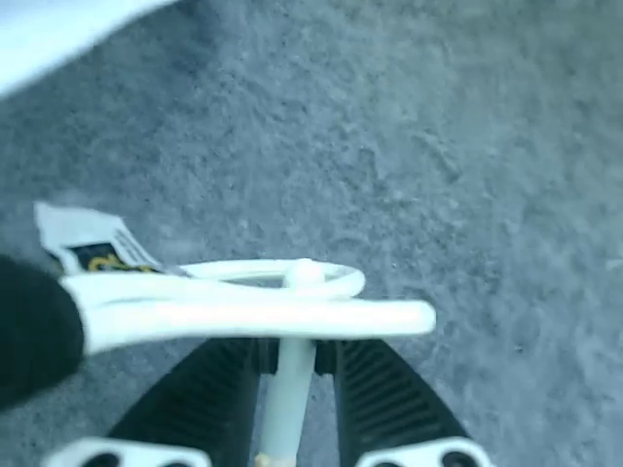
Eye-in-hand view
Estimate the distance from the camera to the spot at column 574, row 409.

6.5 inches.

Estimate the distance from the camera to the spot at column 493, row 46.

6.7 inches.

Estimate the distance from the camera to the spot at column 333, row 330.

4.5 inches.

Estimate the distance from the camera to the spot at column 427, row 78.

6.8 inches.

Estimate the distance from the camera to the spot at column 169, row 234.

7.1 inches.

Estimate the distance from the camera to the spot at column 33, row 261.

7.3 inches.

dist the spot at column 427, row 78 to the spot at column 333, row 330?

4.4 inches.

